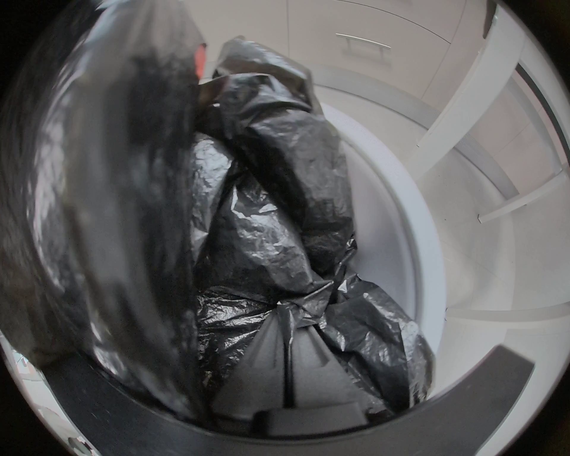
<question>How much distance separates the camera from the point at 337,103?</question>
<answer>Roughly 16.5 inches.</answer>
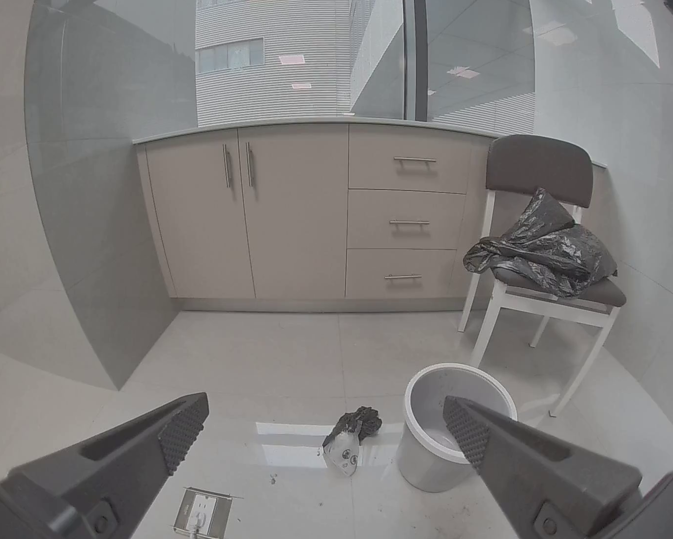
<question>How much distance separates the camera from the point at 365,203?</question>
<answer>Roughly 35.1 inches.</answer>
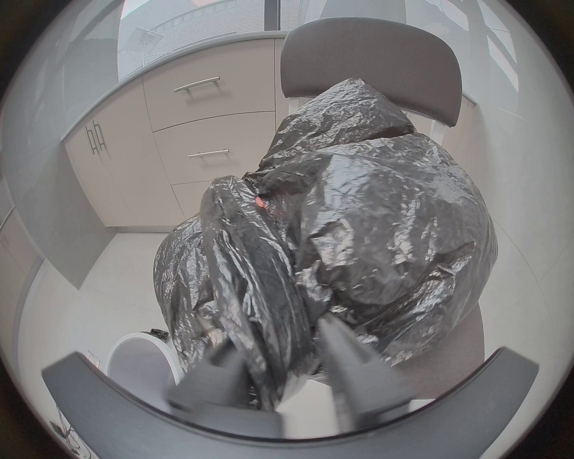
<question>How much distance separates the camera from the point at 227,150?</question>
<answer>Roughly 17.9 inches.</answer>
